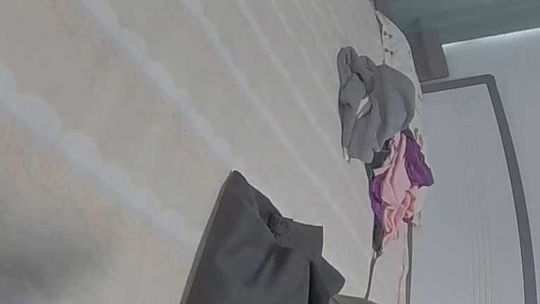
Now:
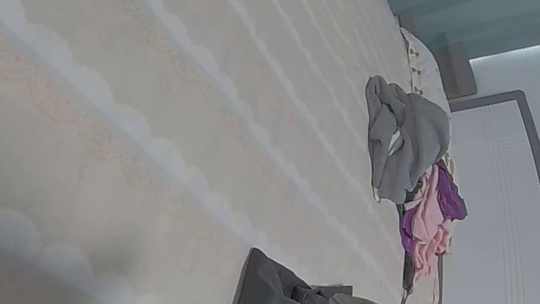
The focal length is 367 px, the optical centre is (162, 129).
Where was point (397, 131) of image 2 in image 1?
[366, 97]
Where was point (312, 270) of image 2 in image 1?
[285, 203]
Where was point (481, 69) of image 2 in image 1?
[453, 54]
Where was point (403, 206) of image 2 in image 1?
[372, 168]
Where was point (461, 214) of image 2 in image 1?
[428, 181]
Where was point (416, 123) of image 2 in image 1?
[384, 90]
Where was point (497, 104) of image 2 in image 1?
[466, 88]
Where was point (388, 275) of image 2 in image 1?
[358, 233]
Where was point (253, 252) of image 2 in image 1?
[233, 174]
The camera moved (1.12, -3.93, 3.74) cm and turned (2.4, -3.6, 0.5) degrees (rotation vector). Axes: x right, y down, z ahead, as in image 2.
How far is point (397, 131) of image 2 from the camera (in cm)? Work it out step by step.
Match in image 1: (366, 97)
Lens distortion: too large to triangulate
Depth ≈ 54.3 cm
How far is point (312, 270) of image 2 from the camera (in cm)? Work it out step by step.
Match in image 1: (285, 203)
Lens distortion: too large to triangulate
Depth ≈ 31.6 cm
